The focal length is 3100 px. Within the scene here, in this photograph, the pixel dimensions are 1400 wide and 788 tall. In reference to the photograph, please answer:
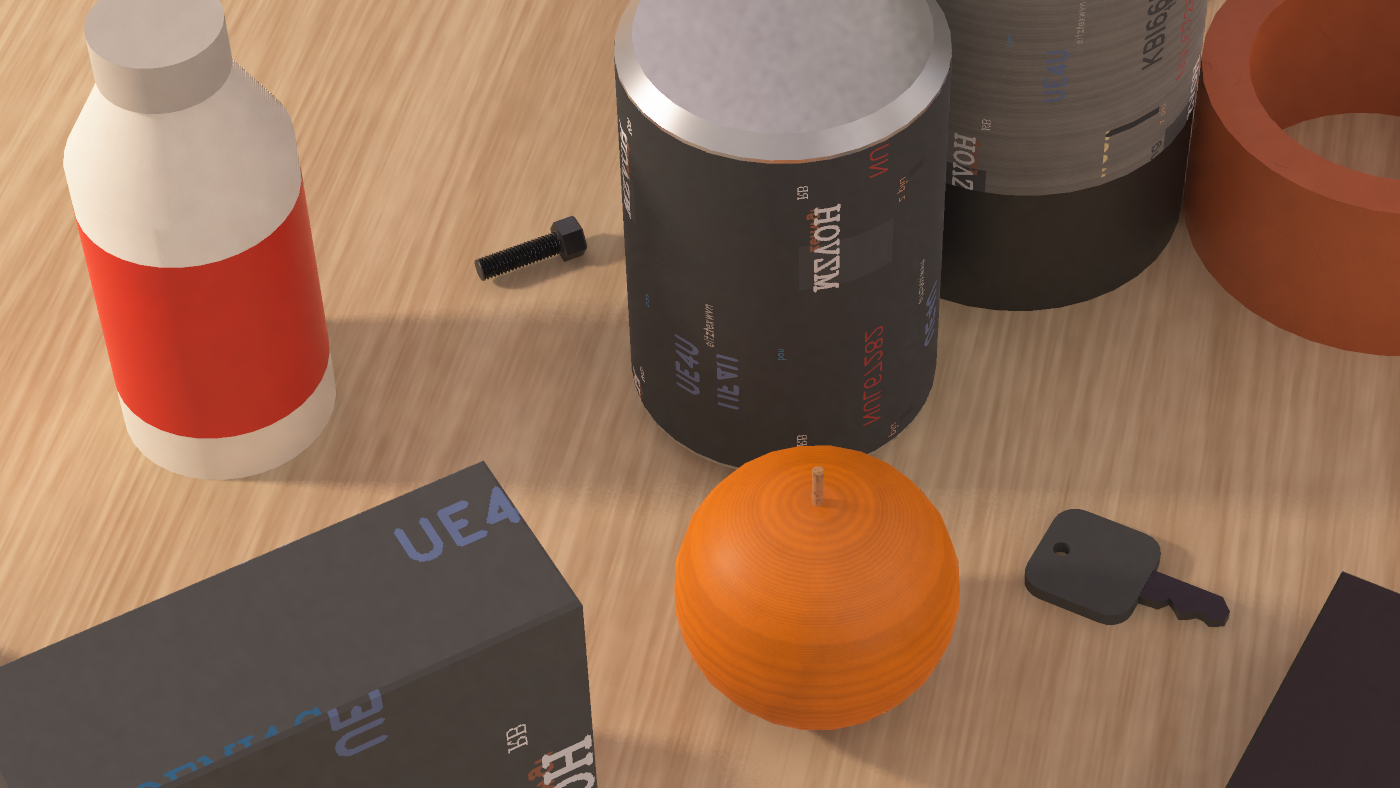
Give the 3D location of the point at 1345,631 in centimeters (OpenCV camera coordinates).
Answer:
(13.8, 5.1, 66.4)

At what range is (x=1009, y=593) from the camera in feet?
2.328

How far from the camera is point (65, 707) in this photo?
484 mm

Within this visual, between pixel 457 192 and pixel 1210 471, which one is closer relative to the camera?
pixel 1210 471

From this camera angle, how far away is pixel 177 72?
0.658 metres

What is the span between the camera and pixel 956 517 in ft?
2.379

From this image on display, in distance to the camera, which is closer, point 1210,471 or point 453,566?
point 453,566

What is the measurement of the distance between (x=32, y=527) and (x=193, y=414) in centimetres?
4.8

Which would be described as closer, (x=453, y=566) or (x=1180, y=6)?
(x=453, y=566)

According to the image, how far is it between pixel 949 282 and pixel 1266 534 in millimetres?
104

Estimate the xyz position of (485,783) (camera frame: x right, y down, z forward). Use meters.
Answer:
(-0.036, 0.065, 0.516)

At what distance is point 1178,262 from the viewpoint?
0.780 metres

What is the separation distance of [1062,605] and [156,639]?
0.892 ft

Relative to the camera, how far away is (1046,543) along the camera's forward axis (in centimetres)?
71.5

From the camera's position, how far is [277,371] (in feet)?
2.359

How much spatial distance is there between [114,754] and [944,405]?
1.029 feet

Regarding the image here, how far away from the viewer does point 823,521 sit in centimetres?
65.1
